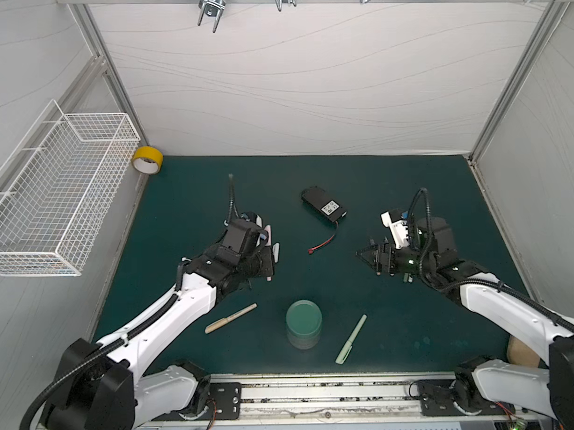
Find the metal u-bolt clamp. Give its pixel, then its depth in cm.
(211, 3), 80.9 cm
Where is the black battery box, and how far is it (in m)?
(314, 195), 1.106 m
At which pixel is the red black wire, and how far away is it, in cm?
(315, 247), 99.8 cm
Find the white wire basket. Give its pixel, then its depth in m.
(46, 209), 0.698 m
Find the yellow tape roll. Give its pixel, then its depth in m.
(146, 158), 1.164 m
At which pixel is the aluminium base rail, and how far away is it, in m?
(264, 397), 0.763 m
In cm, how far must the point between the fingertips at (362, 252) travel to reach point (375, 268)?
8.8
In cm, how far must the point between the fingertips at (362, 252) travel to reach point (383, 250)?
9.0
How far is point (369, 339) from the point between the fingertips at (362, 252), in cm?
21.1
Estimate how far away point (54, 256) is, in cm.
54.8
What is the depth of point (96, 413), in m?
0.399
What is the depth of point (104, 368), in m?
0.439
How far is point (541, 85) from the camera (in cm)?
94.8
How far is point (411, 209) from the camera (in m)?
0.757
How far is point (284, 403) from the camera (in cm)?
76.1
